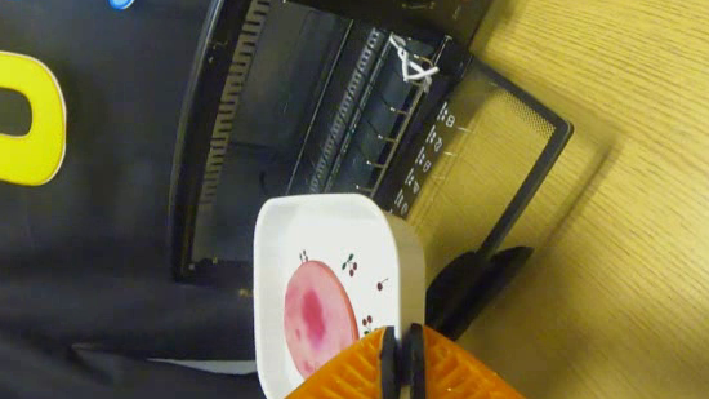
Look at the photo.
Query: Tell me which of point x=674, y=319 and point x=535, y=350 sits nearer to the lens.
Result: point x=674, y=319
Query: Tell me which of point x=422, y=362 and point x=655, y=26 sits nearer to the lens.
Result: point x=422, y=362
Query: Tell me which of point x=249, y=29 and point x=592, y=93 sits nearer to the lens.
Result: point x=592, y=93
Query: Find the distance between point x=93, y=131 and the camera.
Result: 67.1 cm
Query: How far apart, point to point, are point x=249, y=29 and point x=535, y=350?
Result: 27.8 cm
